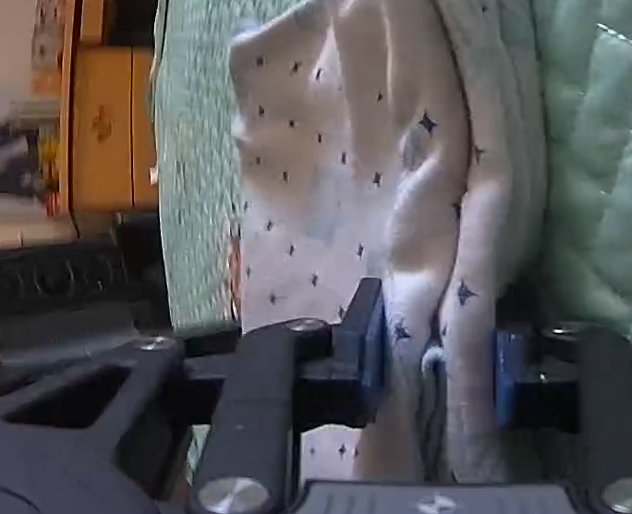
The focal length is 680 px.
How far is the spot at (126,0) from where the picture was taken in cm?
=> 191.1
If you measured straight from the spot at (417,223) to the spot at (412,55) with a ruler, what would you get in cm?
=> 3.8
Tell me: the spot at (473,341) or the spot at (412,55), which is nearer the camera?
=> spot at (473,341)
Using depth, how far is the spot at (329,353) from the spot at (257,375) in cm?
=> 1.9
